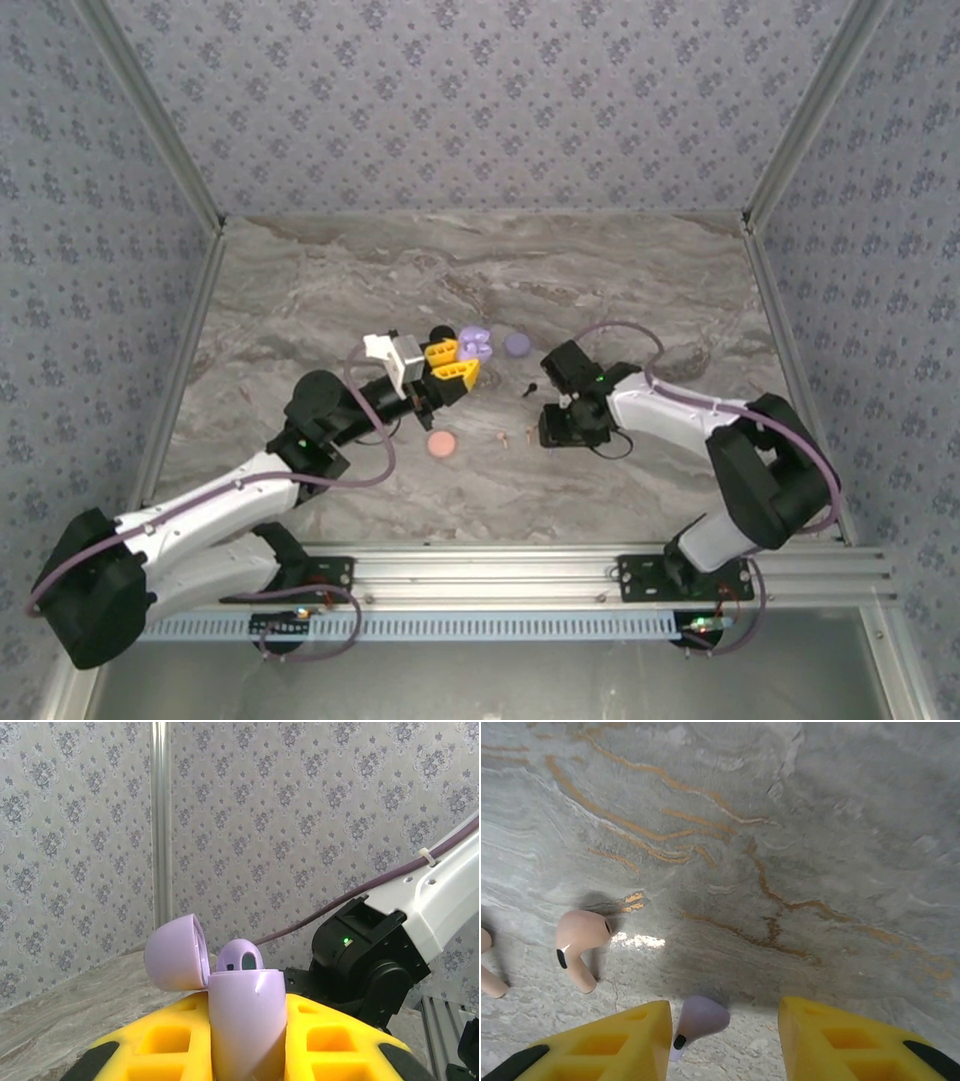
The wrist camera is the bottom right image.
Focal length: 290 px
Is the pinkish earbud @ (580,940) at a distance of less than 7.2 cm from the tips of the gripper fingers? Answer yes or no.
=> yes
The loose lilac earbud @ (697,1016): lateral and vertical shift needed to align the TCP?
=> 0.9 cm to the left and 0.2 cm down, then it's aligned.
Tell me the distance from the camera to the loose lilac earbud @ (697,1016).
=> The loose lilac earbud @ (697,1016) sits about 9.4 cm away.
